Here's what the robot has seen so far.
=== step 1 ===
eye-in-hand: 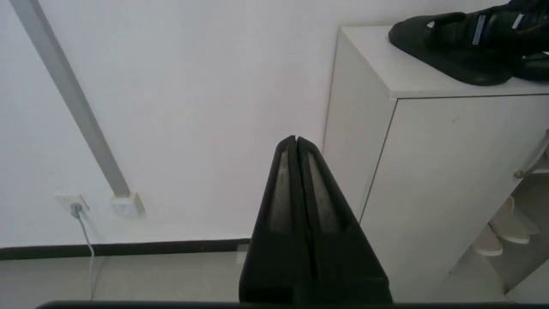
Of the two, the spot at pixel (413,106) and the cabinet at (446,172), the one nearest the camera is the spot at pixel (413,106).
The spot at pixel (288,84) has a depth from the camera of 556 mm.
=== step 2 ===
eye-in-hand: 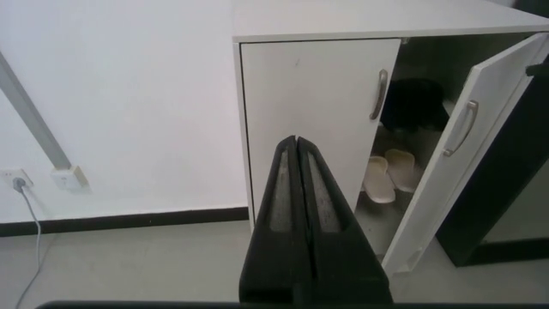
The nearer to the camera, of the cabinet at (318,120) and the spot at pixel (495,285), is the cabinet at (318,120).
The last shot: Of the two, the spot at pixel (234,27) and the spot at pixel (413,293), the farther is the spot at pixel (413,293).
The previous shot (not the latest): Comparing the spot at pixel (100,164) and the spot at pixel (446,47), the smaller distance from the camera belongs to the spot at pixel (446,47).
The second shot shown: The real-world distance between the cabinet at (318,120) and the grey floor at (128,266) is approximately 761 mm.
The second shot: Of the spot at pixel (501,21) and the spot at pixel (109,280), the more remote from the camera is the spot at pixel (109,280).
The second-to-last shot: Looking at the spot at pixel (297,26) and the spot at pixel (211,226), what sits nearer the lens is the spot at pixel (297,26).
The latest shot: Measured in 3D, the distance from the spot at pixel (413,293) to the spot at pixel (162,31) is 937 mm.
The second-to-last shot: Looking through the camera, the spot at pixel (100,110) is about 579 mm away.
